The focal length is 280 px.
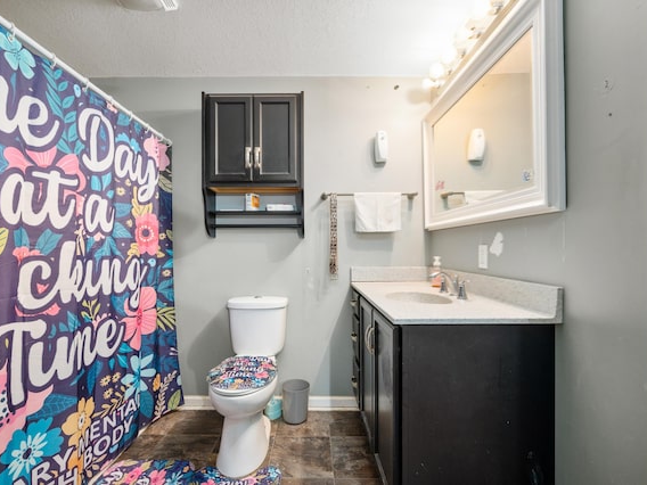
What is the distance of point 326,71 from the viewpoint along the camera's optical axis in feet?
6.32

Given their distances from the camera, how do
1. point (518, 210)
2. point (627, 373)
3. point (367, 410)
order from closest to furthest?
point (627, 373), point (518, 210), point (367, 410)

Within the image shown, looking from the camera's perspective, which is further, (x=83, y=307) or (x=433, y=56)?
(x=433, y=56)

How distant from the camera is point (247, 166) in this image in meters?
1.73

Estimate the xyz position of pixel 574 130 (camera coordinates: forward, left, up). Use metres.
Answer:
(0.95, -0.80, 0.36)

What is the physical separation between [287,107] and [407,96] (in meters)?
0.87

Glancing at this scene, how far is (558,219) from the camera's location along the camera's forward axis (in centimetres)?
100

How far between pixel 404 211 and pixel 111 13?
2.01 m

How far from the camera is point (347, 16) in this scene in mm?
1486

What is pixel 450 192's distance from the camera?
1685 millimetres

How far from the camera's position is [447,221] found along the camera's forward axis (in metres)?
1.67

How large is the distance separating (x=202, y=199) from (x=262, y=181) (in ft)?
1.68

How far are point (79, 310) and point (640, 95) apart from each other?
1978 millimetres

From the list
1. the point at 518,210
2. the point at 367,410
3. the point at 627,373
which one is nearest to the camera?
the point at 627,373

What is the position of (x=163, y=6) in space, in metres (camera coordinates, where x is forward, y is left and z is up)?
(1.38, 0.80, 1.17)

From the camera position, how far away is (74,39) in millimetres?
1571

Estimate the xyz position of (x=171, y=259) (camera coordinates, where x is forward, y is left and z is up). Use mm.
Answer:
(1870, 1030, -112)

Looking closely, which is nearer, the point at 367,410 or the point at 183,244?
the point at 367,410

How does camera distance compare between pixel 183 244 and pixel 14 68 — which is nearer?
pixel 14 68

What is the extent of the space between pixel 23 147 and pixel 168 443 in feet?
5.23

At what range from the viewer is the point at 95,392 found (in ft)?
4.07

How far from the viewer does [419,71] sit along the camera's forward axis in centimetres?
195

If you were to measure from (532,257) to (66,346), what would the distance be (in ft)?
6.05
